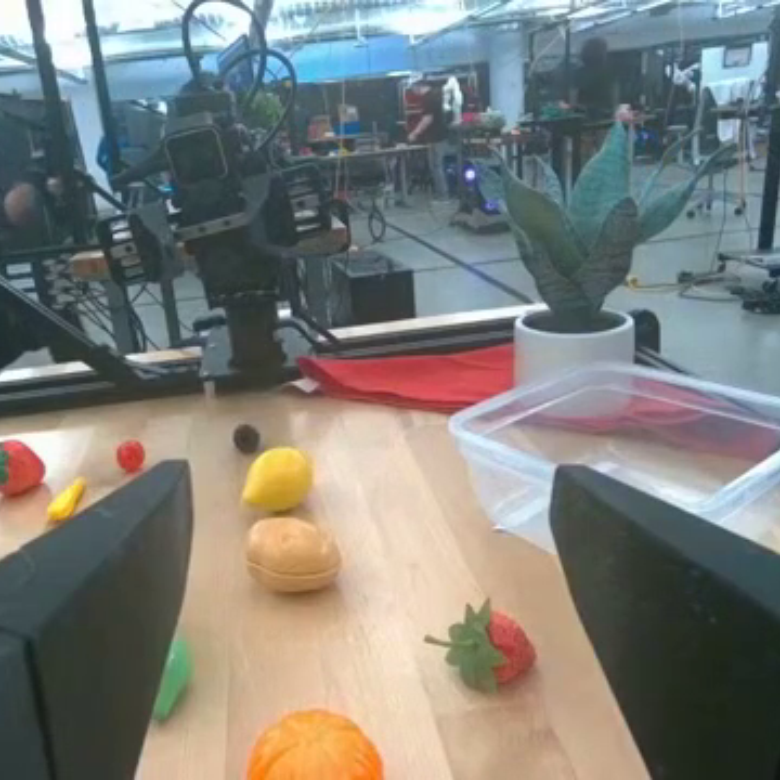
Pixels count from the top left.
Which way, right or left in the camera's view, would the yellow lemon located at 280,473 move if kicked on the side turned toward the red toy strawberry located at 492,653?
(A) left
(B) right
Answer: (A)
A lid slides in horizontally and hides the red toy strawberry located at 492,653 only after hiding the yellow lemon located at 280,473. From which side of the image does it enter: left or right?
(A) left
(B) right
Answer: (A)
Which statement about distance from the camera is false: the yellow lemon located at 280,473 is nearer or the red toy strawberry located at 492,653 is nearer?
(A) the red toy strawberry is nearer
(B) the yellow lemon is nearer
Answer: (B)
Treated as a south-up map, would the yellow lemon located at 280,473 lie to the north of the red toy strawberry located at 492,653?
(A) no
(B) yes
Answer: (A)
